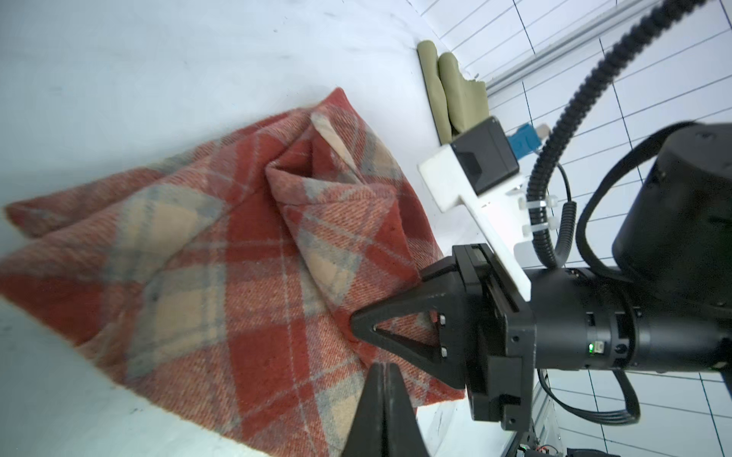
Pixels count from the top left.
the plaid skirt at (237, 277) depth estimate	15.2 centimeters
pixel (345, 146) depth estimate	19.2 centimeters
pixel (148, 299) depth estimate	12.2 centimeters
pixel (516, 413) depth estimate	13.5 centimeters
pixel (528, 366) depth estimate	12.5 centimeters
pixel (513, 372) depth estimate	12.7 centimeters
